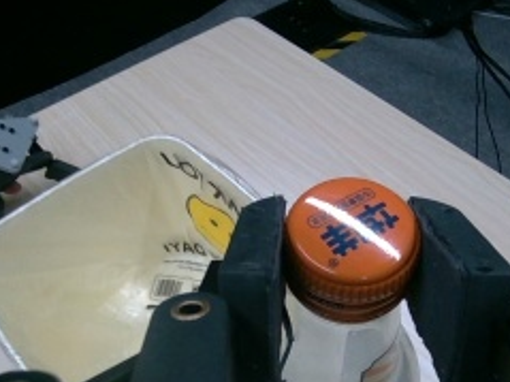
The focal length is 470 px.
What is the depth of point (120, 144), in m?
0.52
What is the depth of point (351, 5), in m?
1.83
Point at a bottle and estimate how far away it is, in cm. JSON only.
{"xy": [348, 291], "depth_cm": 8.4}
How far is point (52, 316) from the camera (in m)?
0.32
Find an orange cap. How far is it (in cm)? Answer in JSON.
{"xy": [353, 231], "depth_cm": 9.0}
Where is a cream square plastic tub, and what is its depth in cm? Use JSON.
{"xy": [109, 244], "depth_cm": 36.5}
